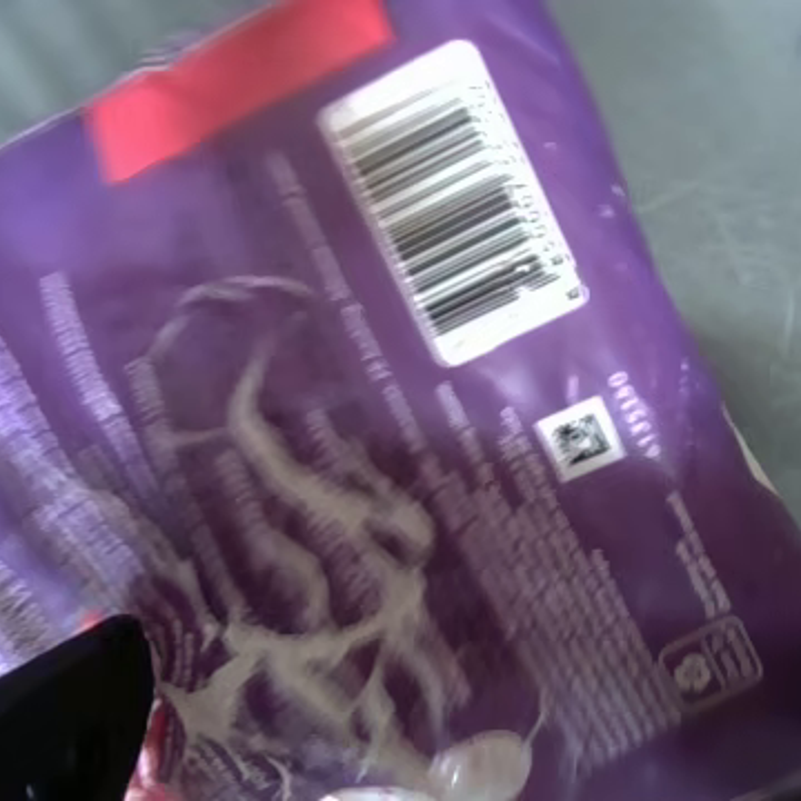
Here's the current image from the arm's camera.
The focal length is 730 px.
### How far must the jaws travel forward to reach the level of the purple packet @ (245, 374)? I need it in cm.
1.1 cm

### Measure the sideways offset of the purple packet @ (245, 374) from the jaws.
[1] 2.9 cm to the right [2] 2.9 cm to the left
2

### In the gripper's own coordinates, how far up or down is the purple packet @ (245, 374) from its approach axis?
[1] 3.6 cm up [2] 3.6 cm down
1

